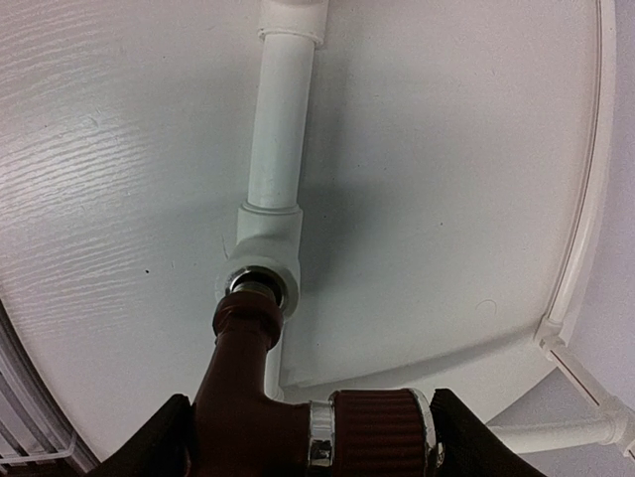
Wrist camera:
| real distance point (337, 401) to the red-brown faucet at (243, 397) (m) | 0.025 |
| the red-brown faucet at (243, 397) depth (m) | 0.084 |
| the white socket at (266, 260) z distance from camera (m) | 0.144 |
